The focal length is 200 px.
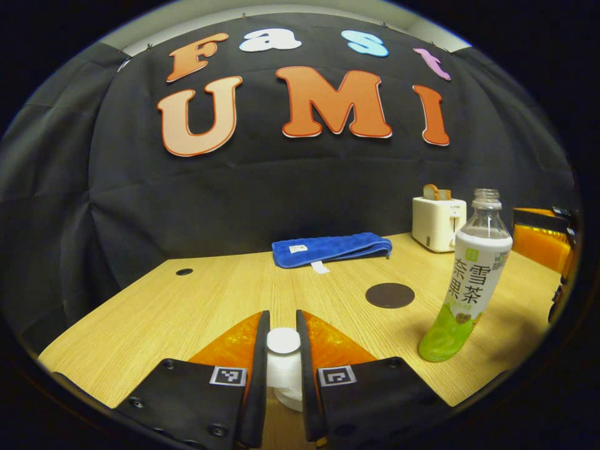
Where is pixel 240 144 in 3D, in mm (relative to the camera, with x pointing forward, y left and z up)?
(580, 185, 300)

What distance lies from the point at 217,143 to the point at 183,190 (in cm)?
21.6

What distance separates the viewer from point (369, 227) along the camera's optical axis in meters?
0.701

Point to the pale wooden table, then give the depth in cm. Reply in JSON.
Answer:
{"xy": [179, 312], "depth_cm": 31.0}

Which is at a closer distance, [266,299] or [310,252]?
[266,299]

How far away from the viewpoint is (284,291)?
0.414m

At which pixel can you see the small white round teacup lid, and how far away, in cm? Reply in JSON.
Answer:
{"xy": [284, 369], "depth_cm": 8.0}

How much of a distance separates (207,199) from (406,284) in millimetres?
640

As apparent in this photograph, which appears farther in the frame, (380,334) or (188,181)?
(188,181)

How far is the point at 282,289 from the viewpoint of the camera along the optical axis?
0.424 m

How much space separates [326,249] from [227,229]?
0.342m

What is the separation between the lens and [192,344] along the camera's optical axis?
0.221m

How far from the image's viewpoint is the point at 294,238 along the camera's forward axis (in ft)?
2.274

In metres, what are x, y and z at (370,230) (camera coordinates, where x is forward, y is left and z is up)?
(0.706, -0.263, -0.021)

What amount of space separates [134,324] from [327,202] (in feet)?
2.161

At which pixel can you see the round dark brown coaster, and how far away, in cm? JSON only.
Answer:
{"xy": [390, 295], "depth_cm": 33.7}

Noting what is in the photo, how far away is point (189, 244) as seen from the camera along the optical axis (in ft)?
2.101

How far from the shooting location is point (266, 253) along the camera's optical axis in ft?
2.268

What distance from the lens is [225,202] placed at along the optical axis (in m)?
0.627

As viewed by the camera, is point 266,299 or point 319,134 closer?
point 266,299
